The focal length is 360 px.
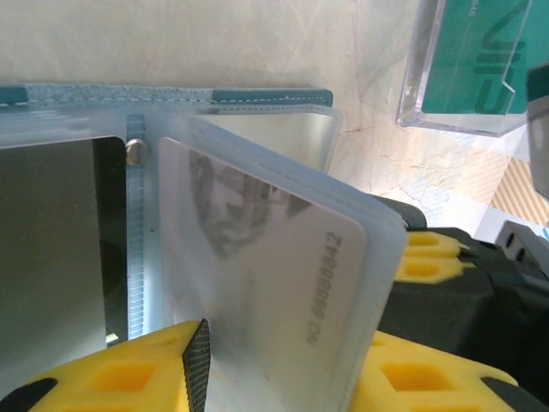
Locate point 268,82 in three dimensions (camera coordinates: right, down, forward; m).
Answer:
(-0.002, -0.040, 0.117)

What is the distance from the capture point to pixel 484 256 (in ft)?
0.377

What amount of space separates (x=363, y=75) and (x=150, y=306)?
0.407 ft

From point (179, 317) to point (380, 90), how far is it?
135mm

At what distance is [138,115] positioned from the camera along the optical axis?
0.087 metres

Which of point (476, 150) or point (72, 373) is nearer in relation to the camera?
point (72, 373)

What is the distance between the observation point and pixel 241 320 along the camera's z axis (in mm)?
78

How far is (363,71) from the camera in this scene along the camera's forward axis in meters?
0.154

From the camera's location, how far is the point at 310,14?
118 millimetres

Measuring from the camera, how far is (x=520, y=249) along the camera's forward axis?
128 mm

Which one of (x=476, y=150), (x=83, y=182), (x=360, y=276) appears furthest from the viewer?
(x=476, y=150)

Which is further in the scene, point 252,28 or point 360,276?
point 252,28

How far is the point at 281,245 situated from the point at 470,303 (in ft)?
0.196

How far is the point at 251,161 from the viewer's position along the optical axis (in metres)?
0.065

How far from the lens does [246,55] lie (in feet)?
0.347

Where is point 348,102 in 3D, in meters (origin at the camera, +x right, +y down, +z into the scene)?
(0.032, -0.044, 0.156)

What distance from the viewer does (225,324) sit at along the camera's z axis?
0.084 m

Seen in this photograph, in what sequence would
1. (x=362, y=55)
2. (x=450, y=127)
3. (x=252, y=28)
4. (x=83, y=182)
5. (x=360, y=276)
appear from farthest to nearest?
1. (x=450, y=127)
2. (x=362, y=55)
3. (x=252, y=28)
4. (x=83, y=182)
5. (x=360, y=276)

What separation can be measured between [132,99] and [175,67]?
1.4 cm

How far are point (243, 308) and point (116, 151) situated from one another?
47 millimetres

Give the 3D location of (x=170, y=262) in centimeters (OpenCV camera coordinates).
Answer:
(-2.8, 1.5, 9.7)

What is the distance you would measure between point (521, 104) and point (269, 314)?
0.186 metres

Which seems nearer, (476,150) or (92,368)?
(92,368)
